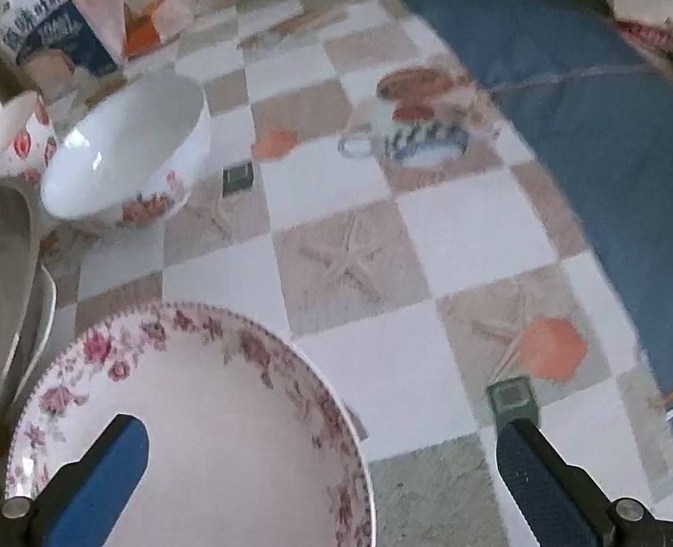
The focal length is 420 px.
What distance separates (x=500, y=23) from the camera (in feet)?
0.958

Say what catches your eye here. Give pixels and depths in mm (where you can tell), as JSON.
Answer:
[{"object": "pink-rimmed bowl", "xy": [3, 142]}, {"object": "wide white bowl", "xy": [127, 156], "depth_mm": 242}]

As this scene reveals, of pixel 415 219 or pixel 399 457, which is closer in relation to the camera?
pixel 399 457

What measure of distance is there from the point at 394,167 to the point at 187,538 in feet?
0.697

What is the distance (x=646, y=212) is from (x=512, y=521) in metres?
0.174

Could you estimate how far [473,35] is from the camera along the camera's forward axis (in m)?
0.285

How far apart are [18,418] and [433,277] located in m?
0.221

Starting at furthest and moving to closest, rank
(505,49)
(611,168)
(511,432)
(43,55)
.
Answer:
(43,55) > (505,49) > (611,168) > (511,432)

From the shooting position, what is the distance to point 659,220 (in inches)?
7.13

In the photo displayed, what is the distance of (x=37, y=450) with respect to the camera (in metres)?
0.158

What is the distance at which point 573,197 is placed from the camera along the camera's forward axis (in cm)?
19.8

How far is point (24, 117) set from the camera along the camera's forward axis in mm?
296

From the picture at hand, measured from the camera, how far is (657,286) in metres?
0.164

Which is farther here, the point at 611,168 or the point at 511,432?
the point at 611,168

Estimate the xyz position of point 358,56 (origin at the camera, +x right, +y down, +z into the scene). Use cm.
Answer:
(1.8, -16.6, 29.1)

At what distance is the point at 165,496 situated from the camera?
154mm

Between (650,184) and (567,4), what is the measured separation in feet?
0.800

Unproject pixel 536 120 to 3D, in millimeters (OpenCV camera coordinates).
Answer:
(125, -96, 229)
